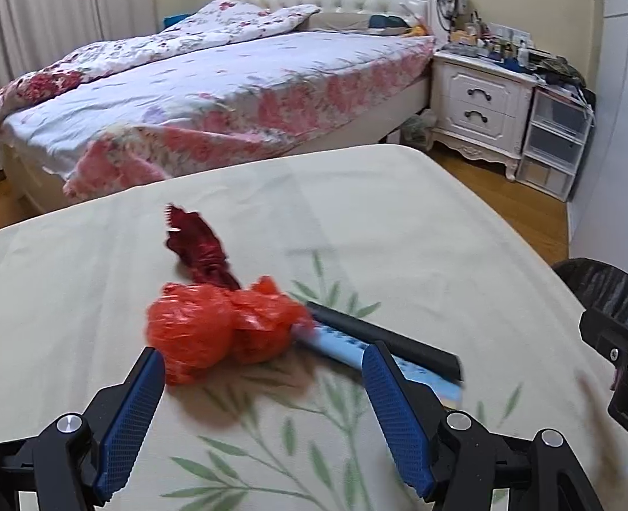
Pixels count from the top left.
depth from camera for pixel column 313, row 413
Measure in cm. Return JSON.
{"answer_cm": 15.0}
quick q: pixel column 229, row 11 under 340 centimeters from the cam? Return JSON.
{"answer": true}
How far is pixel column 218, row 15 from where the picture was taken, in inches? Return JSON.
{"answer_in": 76.1}
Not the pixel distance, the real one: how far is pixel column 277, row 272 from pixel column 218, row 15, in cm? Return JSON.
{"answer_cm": 245.8}
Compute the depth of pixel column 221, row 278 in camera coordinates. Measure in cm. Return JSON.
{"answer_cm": 19.2}
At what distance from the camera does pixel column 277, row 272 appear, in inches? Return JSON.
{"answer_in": 8.7}
